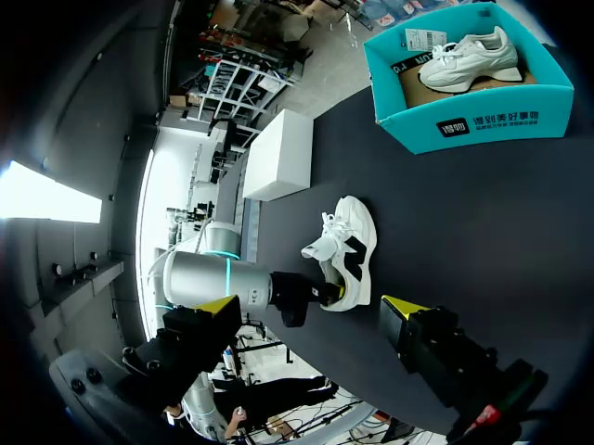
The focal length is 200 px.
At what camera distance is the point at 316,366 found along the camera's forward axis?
22.95 inches

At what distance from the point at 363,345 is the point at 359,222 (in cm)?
33.3

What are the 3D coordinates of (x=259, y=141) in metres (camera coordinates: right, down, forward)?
(-0.241, -0.409, 0.829)

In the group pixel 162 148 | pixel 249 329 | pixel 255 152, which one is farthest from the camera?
pixel 162 148

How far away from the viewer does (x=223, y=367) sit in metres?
3.905

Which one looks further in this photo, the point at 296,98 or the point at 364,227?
the point at 296,98

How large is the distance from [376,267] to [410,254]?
0.099 m

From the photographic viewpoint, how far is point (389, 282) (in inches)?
16.51

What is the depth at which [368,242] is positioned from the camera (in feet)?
1.478

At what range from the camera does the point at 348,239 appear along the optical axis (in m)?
0.460

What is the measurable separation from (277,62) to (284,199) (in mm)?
3035

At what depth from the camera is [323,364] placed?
0.558 meters

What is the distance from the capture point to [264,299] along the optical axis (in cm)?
31.4

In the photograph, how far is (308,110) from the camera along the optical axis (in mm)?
2257

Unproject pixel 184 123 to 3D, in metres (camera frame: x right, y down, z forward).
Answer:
(-3.231, -2.672, 3.668)

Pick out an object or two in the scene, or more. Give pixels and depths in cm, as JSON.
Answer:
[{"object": "white shoe", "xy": [351, 247], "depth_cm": 45.4}]

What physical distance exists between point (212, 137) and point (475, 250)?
13.296 feet

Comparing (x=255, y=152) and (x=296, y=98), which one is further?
(x=296, y=98)
